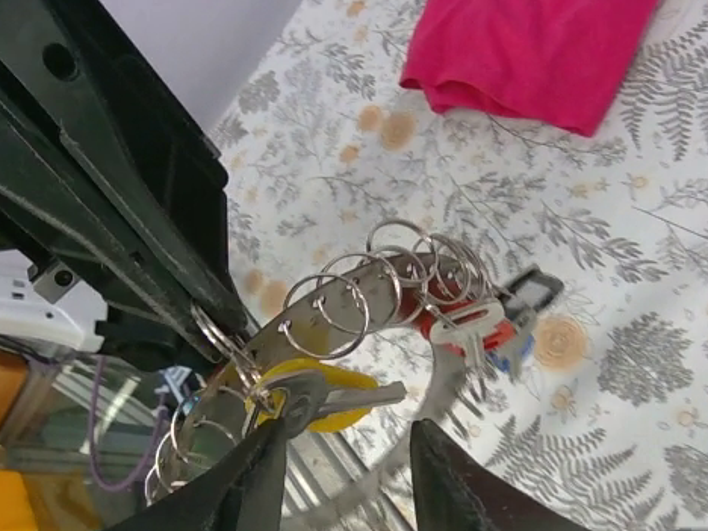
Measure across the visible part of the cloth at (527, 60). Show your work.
Actual size ≈ 18.6 cm
Edges: (407, 60), (630, 60)
Apparent size = 630 - 407 = 223 px
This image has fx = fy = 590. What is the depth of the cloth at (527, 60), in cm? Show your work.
Distance from the camera = focal length × actual size / apparent size = 590 × 18.6 / 223 = 49.2 cm
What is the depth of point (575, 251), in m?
0.437
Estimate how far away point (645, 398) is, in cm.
39.0
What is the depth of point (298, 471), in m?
0.541
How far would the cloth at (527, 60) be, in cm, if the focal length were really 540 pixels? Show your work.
Distance from the camera = focal length × actual size / apparent size = 540 × 18.6 / 223 = 45.0 cm
